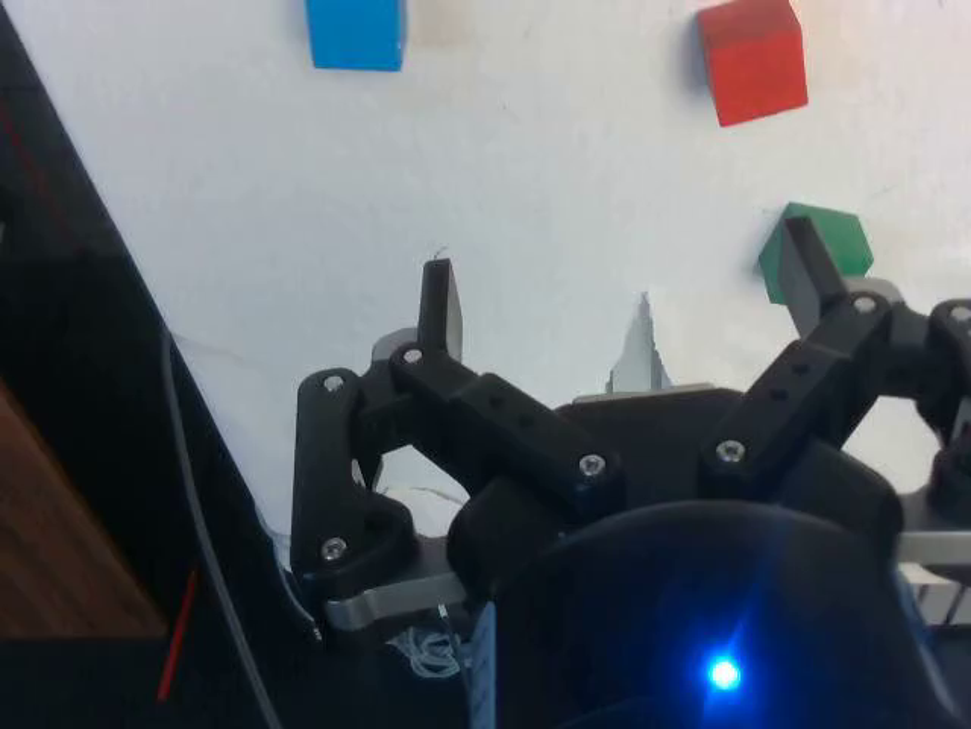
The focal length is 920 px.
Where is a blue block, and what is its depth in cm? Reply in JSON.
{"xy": [355, 34], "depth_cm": 49.7}
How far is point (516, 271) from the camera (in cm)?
67.3
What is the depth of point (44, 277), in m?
1.674
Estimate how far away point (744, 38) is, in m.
0.497
